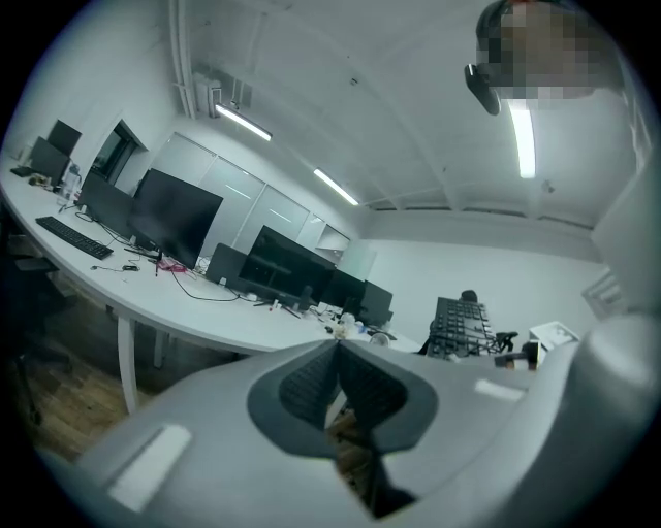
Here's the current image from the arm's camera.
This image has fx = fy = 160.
depth from camera for the keyboard seen at [459, 324]
(in centimeters) Round it. Spell it out.
twenty-four centimetres
I need to know: is the spot at pixel [286, 299] nearer the camera than the spot at pixel [240, 215] is? Reply YES or NO.
YES
Estimate how far from the lens the desk seen at [206, 308] is. (in centimeters) Round it. Spell it out.
fifty-six centimetres
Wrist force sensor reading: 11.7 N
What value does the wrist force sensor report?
The wrist force sensor reports a value of 11.7 N.
camera to the spot at pixel [346, 176] distance pls
(in centimeters) Round it. Spell it out.
three hundred seventy-one centimetres
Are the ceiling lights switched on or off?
Switched on
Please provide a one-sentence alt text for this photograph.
A fisheye view from a gripper shows an office with white walls and a row of monitors on a long white desk.
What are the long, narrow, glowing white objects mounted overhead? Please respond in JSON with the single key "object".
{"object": "ceiling lights"}
